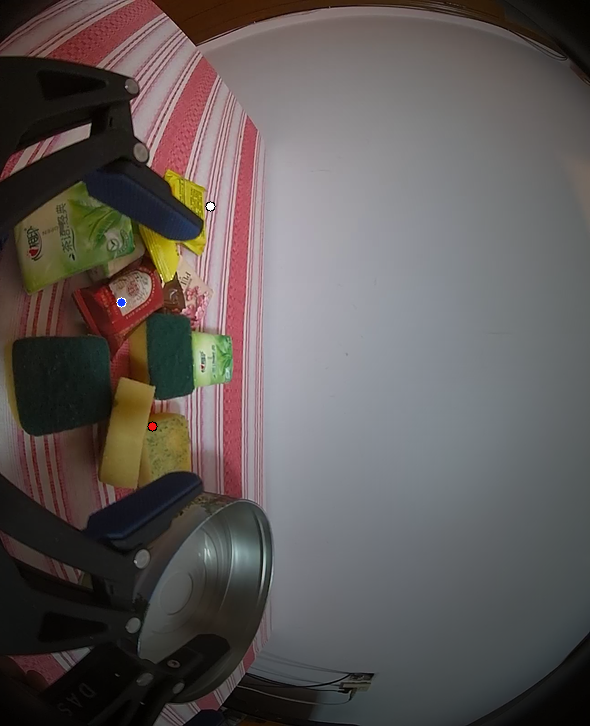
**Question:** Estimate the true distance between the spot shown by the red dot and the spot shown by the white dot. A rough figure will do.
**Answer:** Just about 278 millimetres.

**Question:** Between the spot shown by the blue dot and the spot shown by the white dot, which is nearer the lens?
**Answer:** That's the spot shown by the blue dot.

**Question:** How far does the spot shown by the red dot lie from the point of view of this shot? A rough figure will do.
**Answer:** The depth is 193 millimetres.

